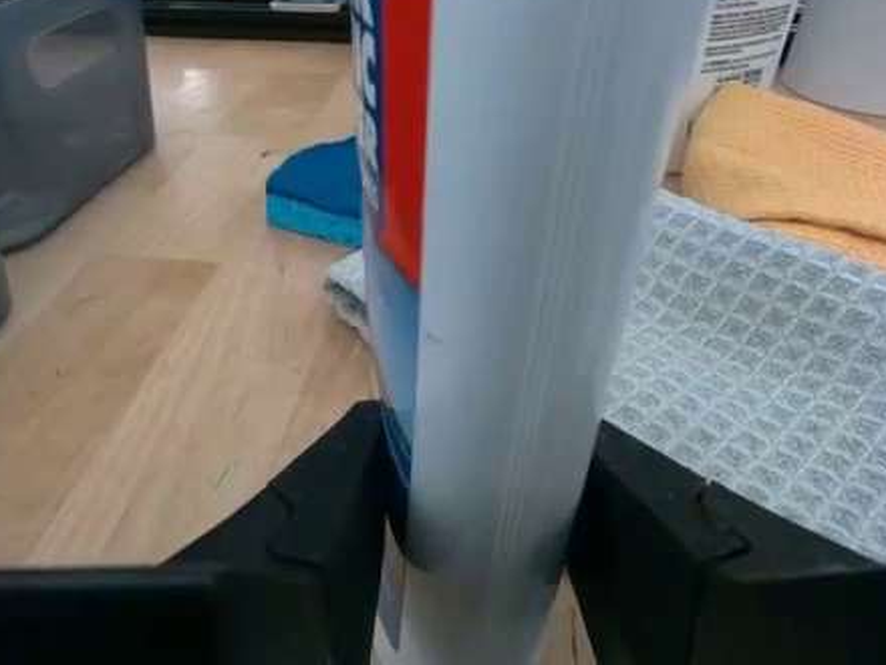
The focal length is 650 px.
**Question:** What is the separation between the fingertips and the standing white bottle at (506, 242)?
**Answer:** The standing white bottle at (506, 242) is 6 cm away.

